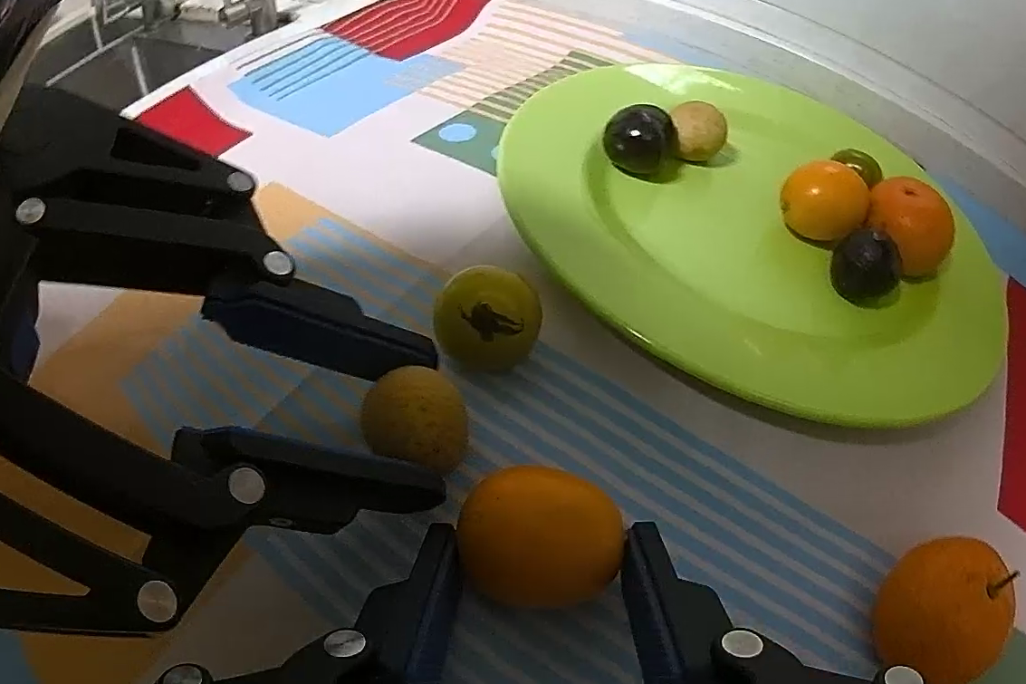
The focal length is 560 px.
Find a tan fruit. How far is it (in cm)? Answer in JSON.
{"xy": [417, 416], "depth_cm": 12.2}
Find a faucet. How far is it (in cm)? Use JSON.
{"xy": [263, 7], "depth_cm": 33.8}
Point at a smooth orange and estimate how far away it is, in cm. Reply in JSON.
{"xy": [541, 536], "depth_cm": 10.2}
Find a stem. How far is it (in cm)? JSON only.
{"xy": [1003, 583], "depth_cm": 9.0}
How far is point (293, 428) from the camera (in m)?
0.14
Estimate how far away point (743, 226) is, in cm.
20.0
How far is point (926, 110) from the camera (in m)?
0.22
